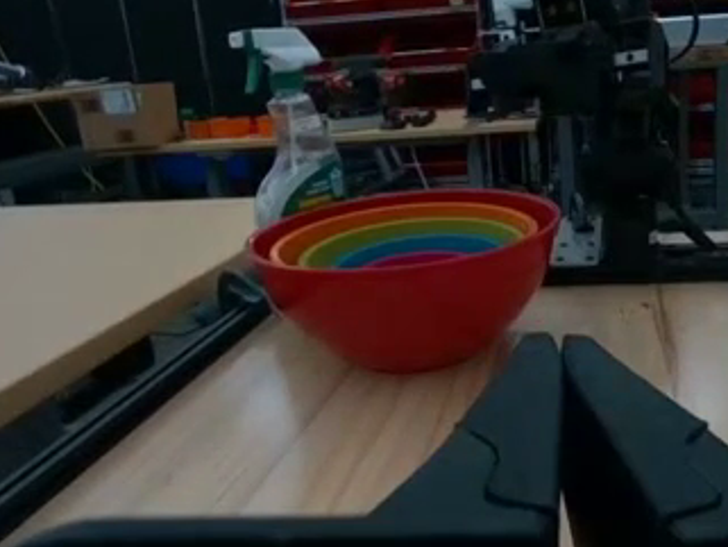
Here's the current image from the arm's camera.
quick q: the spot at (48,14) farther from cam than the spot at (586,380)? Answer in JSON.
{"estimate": true}
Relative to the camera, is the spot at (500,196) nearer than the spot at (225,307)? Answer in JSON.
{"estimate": true}
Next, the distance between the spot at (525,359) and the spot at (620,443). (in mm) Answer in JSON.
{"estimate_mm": 24}
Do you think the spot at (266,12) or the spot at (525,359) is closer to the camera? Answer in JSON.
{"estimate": "spot at (525,359)"}
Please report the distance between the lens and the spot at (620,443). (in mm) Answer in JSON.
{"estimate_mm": 70}
